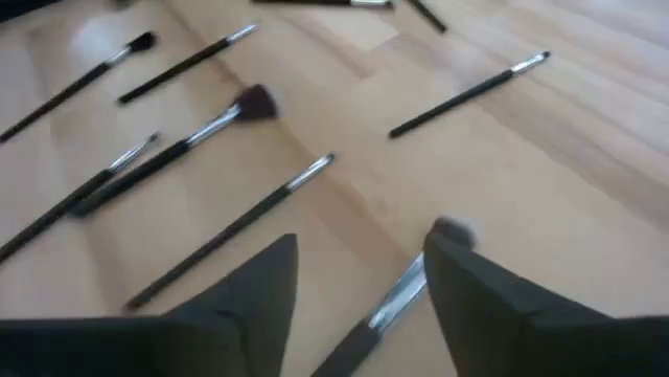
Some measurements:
Tap the silver ferrule at (307, 174) on its right side, camera view. Does the silver ferrule at (307, 174) end up closer or farther, relative to the handle at (142, 172)?
Answer:
Closer.
If the silver ferrule at (307, 174) were nudged slightly to the left from the camera's view, would the silver ferrule at (307, 174) and the makeup brush at (142, 43) end up further apart or closer together?
Answer:
Closer together.
If you index the photo as a matrix with rows counted from the top, does the makeup brush at (142, 43) sit in a later row than the silver ferrule at (307, 174)?
Answer:
No.
Would a student be correct in claiming the camera is closer to the makeup brush at (142, 43) than to the silver ferrule at (307, 174)?
Answer:
No.
If you stood in front of the camera, facing it, which way, right or left, would you turn your head to look straight at the handle at (142, 172)?
Answer:
Right.
A rangefinder aimed at the silver ferrule at (307, 174) accidentally measured the makeup brush at (142, 43) instead. Is the resulting reading for the silver ferrule at (307, 174) too low or too high?
Answer:
Too high.
